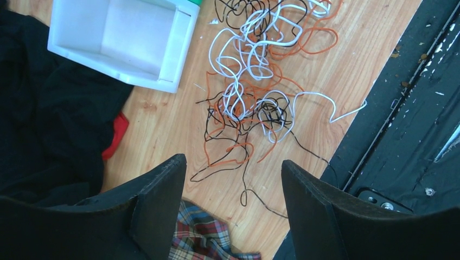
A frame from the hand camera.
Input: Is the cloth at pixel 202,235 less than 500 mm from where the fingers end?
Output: yes
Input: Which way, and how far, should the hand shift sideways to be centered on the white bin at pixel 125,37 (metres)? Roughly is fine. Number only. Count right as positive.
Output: -0.18
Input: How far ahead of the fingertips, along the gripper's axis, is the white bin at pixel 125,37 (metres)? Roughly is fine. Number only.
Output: 0.27
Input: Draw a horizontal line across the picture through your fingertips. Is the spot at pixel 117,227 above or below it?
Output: below
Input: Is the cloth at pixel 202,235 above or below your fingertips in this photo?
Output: below
